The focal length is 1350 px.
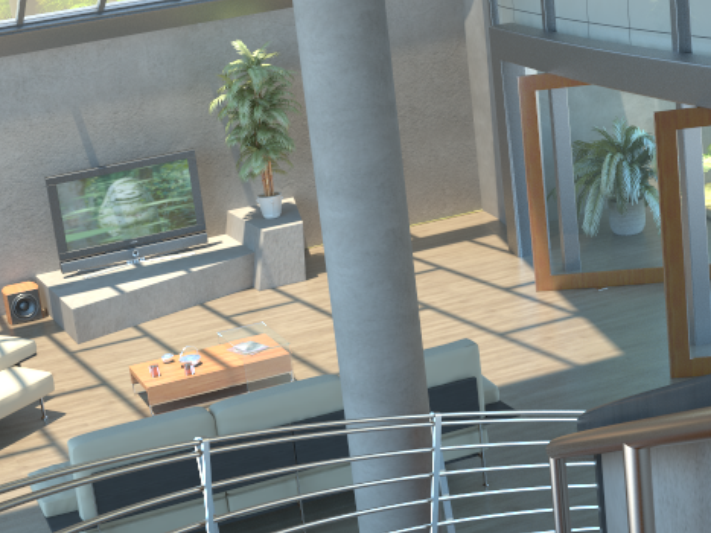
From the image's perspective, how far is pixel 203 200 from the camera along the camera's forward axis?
1437 cm

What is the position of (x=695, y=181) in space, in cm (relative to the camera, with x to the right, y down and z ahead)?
(237, -60, 982)

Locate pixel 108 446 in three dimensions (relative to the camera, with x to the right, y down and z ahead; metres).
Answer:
(-1.43, 1.05, 7.76)

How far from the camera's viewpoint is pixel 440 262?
13833mm

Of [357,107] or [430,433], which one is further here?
[430,433]

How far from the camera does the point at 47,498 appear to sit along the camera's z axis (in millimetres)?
7925

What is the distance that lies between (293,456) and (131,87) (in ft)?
21.9

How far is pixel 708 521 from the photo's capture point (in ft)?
6.85

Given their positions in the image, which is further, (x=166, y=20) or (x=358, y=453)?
(x=166, y=20)

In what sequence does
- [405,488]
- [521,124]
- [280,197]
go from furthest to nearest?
1. [280,197]
2. [521,124]
3. [405,488]

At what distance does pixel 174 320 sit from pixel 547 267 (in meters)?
3.53

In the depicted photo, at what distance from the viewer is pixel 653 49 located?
10453 millimetres

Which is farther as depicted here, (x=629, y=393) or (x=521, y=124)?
(x=521, y=124)

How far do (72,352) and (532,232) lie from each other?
4.33m

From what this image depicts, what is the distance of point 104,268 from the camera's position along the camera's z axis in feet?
45.1

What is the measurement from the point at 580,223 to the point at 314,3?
7.20m

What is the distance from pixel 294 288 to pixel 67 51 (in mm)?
3335

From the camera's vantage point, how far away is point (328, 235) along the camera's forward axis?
19.2 feet

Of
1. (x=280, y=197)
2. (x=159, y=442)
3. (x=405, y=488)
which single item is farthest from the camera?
(x=280, y=197)

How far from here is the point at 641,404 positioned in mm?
2199

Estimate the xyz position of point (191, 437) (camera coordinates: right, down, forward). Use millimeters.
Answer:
(-971, 1013, 7947)

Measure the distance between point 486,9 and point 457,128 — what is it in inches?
62.1

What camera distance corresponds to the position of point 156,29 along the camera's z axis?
12900 mm
